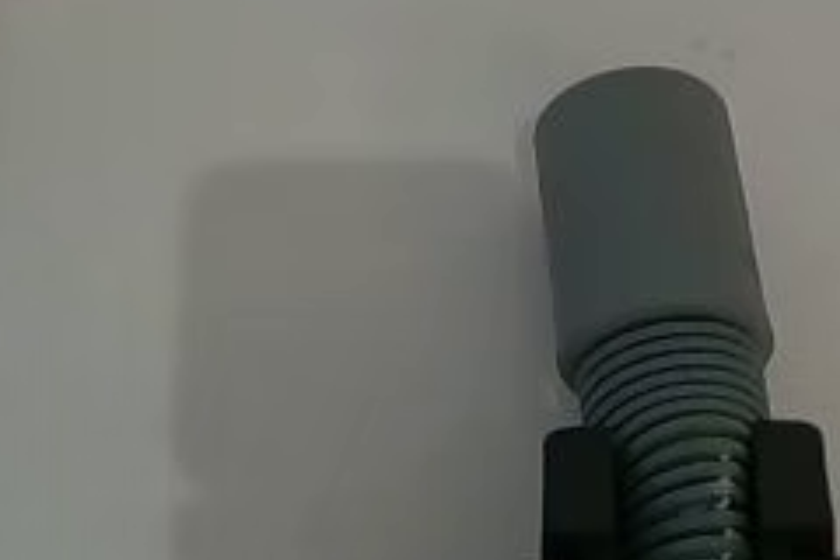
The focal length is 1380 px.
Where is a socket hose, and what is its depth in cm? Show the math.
Location: (649, 250)
Opposite edges: (585, 417), (766, 397)
Apparent span = sqrt((766 - 585)**2 + (417 - 397)**2) = 182 px
Actual span ~ 2.3 cm
Distance = focal length * actual span / apparent span = 1380 * 2.3 / 182 = 17.4 cm
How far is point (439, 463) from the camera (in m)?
0.194
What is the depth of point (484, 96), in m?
0.227
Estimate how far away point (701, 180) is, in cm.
18.4
